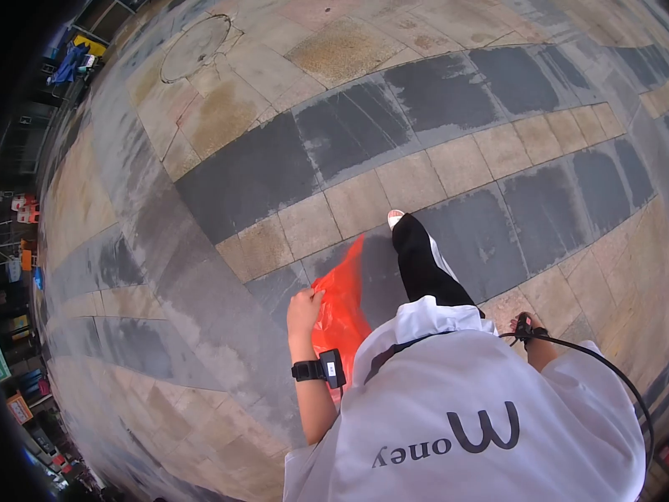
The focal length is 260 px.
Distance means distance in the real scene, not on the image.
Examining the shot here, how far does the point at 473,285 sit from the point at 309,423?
3.969ft

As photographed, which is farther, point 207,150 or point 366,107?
point 207,150

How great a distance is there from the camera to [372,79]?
1.35 metres

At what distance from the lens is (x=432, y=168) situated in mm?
1287

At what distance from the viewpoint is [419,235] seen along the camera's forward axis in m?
1.06

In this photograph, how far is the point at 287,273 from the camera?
154.1 centimetres

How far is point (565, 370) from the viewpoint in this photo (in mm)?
195

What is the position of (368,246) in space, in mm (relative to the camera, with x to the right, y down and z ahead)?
(177, -22, 1361)

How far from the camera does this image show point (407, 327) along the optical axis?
1.382 ft

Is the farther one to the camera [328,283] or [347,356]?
[347,356]

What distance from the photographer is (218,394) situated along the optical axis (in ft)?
5.87

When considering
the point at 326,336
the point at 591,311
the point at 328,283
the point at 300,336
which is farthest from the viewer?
the point at 591,311

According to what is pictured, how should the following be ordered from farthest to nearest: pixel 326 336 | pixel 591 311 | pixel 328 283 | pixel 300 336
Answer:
pixel 591 311
pixel 326 336
pixel 328 283
pixel 300 336

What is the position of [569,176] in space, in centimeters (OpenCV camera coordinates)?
(153.8, -55.0, 113.1)

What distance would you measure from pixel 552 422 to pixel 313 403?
37.7cm

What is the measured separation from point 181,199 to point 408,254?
1723mm

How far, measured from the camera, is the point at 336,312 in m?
0.63

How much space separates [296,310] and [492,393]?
14.71 inches

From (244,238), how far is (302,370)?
1.32m

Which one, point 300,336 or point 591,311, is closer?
point 300,336

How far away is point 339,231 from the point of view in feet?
4.66

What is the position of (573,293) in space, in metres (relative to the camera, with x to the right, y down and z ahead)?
(1.561, 0.262, 1.132)

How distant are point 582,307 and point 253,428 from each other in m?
2.77
